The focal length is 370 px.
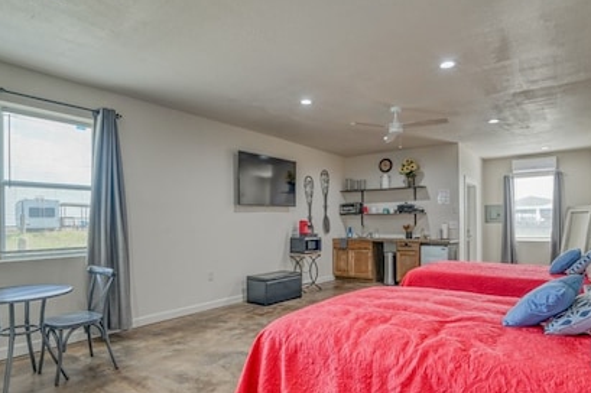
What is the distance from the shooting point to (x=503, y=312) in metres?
2.20

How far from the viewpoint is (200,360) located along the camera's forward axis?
3233 millimetres

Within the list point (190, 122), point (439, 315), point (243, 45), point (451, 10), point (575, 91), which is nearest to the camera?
point (439, 315)

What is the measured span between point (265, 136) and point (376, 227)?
10.4 ft

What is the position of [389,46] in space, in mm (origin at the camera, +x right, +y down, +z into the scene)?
(769, -1205, 3129)

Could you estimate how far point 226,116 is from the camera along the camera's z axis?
5.20 metres

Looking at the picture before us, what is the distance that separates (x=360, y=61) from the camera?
3.42 meters

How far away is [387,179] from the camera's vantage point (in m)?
7.65

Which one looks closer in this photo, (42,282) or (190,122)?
(42,282)

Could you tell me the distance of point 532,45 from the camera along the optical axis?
309 cm

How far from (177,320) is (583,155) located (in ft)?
27.2

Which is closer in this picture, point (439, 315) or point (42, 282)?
point (439, 315)

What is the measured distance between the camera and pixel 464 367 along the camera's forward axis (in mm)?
1513

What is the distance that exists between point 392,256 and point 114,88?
17.6 ft

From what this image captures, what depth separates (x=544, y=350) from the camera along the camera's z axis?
1.55m

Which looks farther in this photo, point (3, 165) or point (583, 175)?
point (583, 175)

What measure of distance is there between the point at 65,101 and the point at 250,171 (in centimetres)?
263

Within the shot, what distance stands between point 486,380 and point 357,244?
5990 millimetres

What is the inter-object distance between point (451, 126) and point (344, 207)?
2.94 m

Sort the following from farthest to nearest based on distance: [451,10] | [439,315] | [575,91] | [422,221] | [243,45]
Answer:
[422,221]
[575,91]
[243,45]
[451,10]
[439,315]

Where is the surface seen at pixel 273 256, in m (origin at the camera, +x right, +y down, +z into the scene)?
(-0.36, 1.05, 6.35)

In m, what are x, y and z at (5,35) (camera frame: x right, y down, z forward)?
(-2.23, -1.22, 2.99)

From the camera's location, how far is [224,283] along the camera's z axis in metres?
5.42
